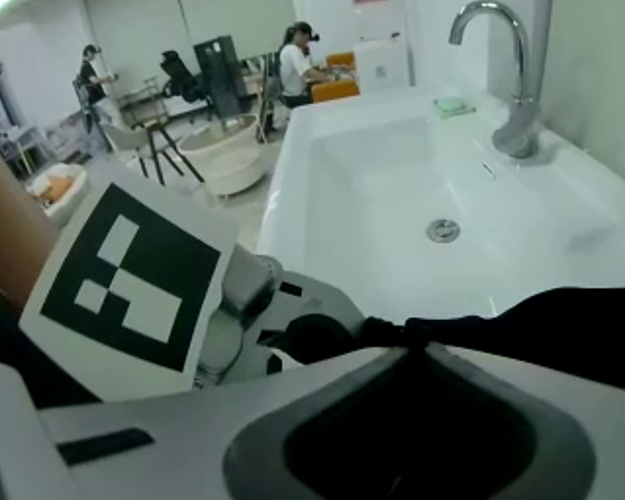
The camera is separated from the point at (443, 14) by 0.68 m.
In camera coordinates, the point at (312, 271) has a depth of 0.42 m.
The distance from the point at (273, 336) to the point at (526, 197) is 0.40 m.
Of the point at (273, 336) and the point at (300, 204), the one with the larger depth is the point at (300, 204).
